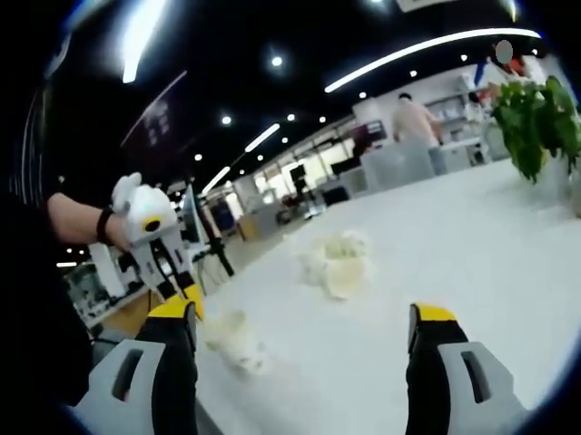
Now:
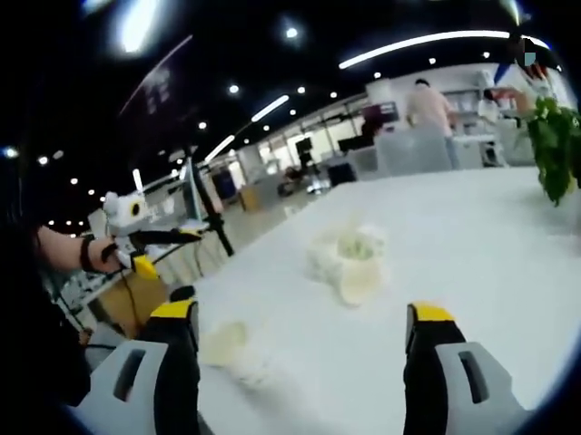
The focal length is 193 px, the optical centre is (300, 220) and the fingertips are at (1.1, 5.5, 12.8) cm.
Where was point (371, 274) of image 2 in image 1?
[355, 270]
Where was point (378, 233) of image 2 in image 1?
[360, 235]
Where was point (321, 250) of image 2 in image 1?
[310, 255]
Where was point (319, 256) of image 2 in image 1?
[309, 261]
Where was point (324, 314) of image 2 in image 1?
[315, 308]
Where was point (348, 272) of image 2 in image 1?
[334, 270]
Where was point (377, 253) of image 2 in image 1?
[359, 252]
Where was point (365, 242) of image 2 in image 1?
[348, 245]
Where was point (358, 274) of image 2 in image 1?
[342, 271]
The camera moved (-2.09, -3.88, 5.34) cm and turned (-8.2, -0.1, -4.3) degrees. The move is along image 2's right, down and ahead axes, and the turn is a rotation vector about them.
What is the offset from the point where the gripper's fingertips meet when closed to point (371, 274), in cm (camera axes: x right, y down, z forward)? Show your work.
In image 1: (355, 270)
Lens distortion: small
Without the rotation = (355, 270) rotated by (8.2, 0.1, 4.3) degrees = (351, 245)
Shift in y = 245 - 274 = -29 px
Pixels from centre = 245 - 220 = 25 px
Depth = (focal length * move down - pixels from centre * move ahead) / shift = (193 * (-3.88) - 25 * 5.34) / (-29) = (-748.84 - 133.5) / (-29) = -882.34 / (-29) = 30.4 cm
Right of the camera: about 12.2 cm
Down from the camera: about 9.2 cm
From the fingertips = (right, down, depth) - fingertips = (12.2, 9.2, 30.4) - (1.1, 5.5, 12.8) = (11.1, 3.7, 17.6) cm
Would the fingertips close on that exact spot? no
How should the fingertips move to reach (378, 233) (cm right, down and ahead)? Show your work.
In image 1: (360, 235)
Lens distortion: small
Without the rotation = (360, 235) rotated by (8.2, 0.1, 4.3) degrees = (360, 212)
Shift in y = 212 - 233 = -21 px
Pixels from centre = 212 - 220 = -8 px
Depth = (focal length * move down - pixels from centre * move ahead) / shift = (193 * (-3.88) - (-8) * 5.34) / (-21) = (-748.84 - (-42.72)) / (-21) = -706.12 / (-21) = 33.6 cm
Right of the camera: about 14.4 cm
Down from the camera: about 2.4 cm
From the fingertips = (right, down, depth) - fingertips = (14.4, 2.4, 33.6) - (1.1, 5.5, 12.8) = (13.3, -3.1, 20.8) cm
Would the fingertips close on that exact spot? no
